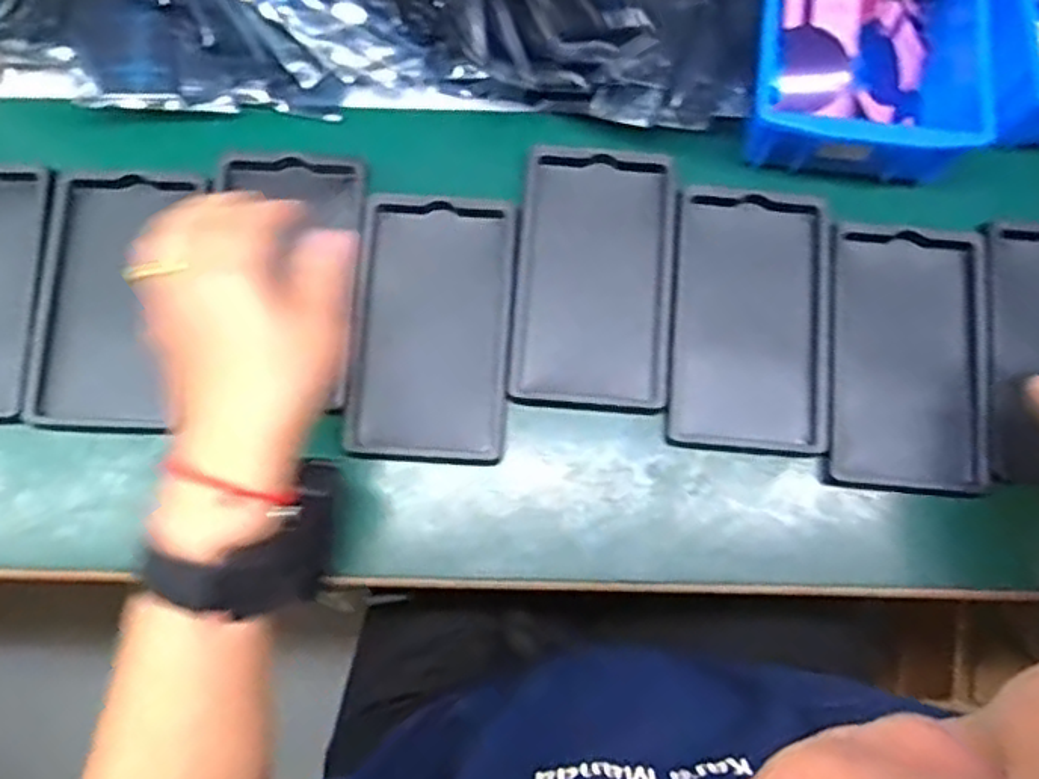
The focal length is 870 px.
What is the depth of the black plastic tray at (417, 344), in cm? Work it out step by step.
Edges: (446, 199), (424, 460)
Actual span ≈ 15.8 cm
Apparent span = √((446 - 424)² + (460 - 199)²) = 262 px
Distance = focal length × actual span / apparent span = 870 × 15.8 / 262 = 52.5 cm
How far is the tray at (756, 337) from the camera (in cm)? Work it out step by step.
Edges: (760, 193), (745, 449)
Actual span ≈ 15.6 cm
Apparent span = √((760 - 745)² + (449 - 193)²) = 256 px
Distance = focal length × actual span / apparent span = 870 × 15.6 / 256 = 53.0 cm
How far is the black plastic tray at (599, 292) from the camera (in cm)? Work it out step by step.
Edges: (604, 151), (586, 405)
Actual span ≈ 15.5 cm
Apparent span = √((604 - 586)² + (405 - 151)²) = 255 px
Distance = focal length × actual span / apparent span = 870 × 15.5 / 255 = 52.9 cm
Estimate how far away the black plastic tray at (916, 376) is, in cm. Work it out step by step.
Edges: (915, 229), (906, 489)
Actual span ≈ 15.7 cm
Apparent span = √((915 - 906)² + (489 - 229)²) = 260 px
Distance = focal length × actual span / apparent span = 870 × 15.7 / 260 = 52.5 cm
